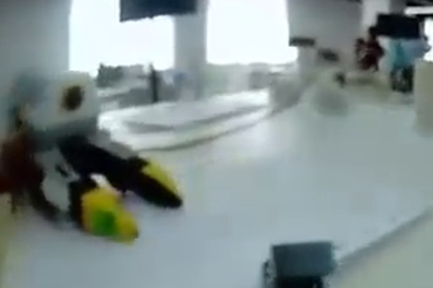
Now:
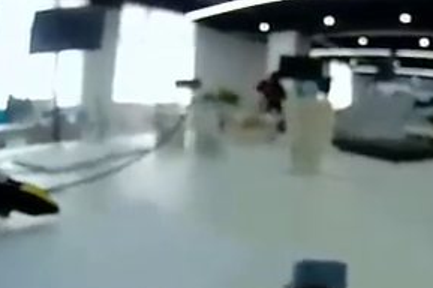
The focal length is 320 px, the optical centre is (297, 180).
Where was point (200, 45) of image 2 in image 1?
[292, 5]
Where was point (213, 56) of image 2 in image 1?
[307, 15]
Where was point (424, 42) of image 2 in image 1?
out of view
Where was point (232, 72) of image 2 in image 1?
[328, 31]
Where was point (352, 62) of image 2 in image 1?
out of view
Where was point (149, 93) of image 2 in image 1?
[243, 54]
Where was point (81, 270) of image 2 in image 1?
[248, 222]
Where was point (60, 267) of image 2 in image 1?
[223, 220]
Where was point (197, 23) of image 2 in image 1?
out of view
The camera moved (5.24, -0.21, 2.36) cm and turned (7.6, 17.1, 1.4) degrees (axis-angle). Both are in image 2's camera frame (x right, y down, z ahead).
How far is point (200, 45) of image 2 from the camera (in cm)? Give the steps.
In image 1: (292, 5)
Lens distortion: too large to triangulate
Depth ~ 504.6 cm
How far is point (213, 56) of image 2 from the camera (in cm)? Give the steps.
In image 1: (307, 15)
Lens distortion: too large to triangulate
Depth ~ 527.5 cm
